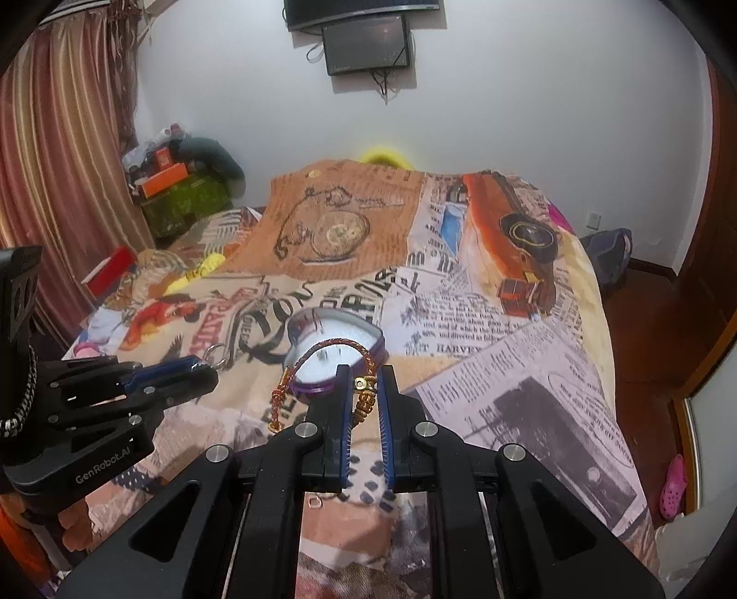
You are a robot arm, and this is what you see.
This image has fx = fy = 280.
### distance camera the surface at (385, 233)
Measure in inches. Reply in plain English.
The z-distance from the camera to the surface at (385, 233) is 21.7 inches.

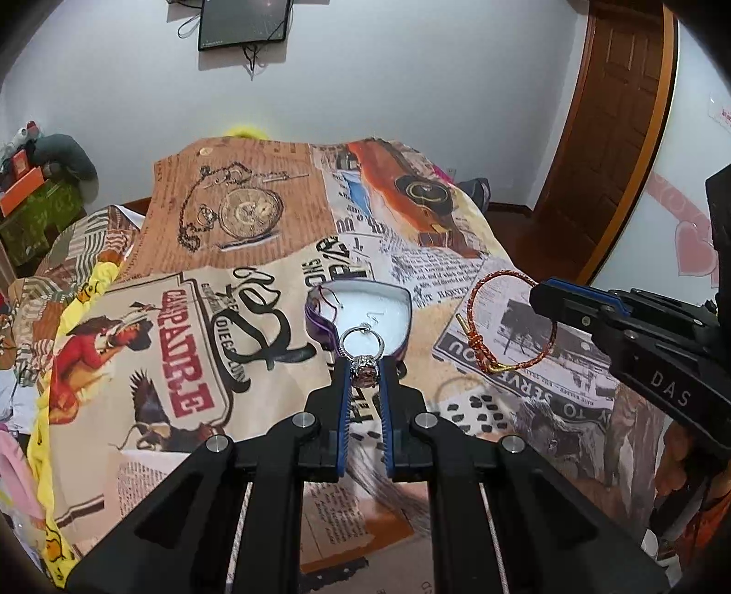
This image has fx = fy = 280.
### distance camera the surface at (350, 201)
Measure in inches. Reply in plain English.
The z-distance from the camera to the surface at (350, 201) is 22.0 inches.

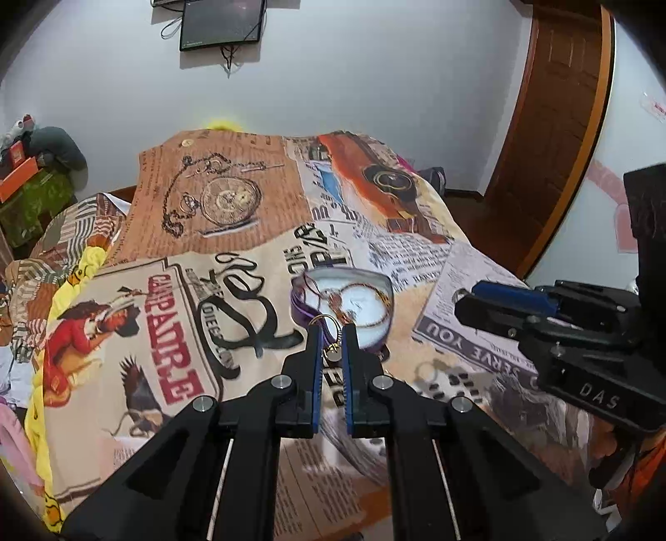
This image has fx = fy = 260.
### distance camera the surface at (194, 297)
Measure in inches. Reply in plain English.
The z-distance from the camera to the surface at (194, 297) is 9.8 inches.

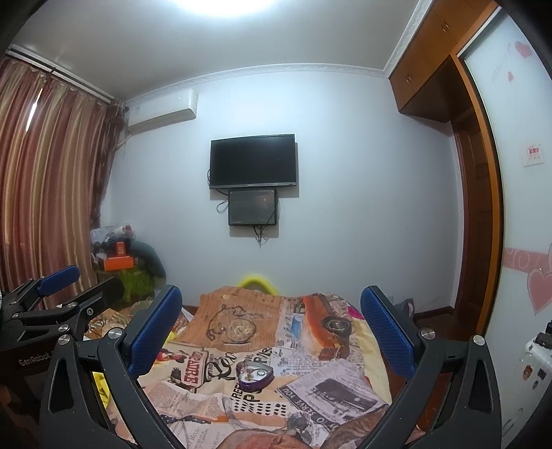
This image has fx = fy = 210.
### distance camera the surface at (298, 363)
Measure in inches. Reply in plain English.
The z-distance from the camera to the surface at (298, 363) is 20.8 inches.

